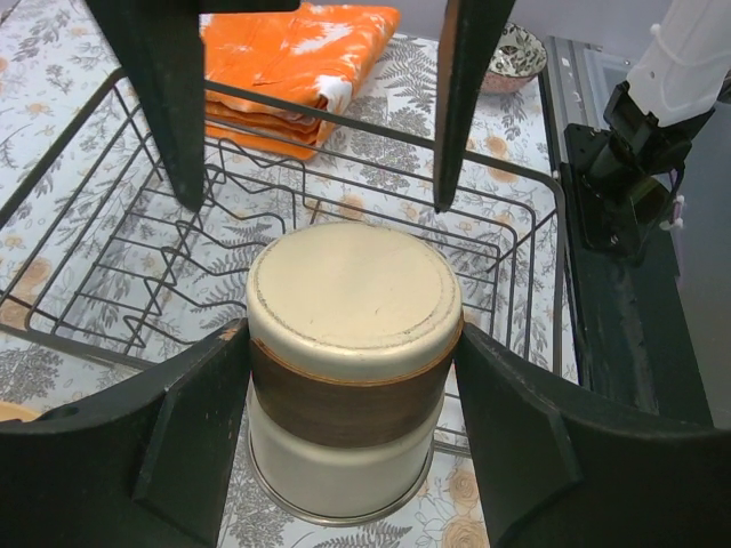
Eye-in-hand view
For this image, determine the depth of the surface at (233, 448).
[1] 11 in
[2] 5 in
[3] 24 in
[4] 2 in
2

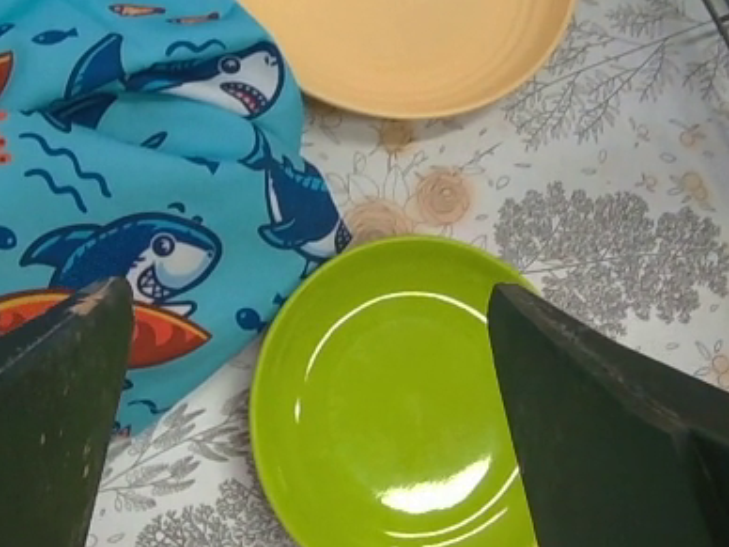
For this image, determine the depth of the surface at (468, 333).
[1] 14 in
[2] 27 in
[3] 7 in
1

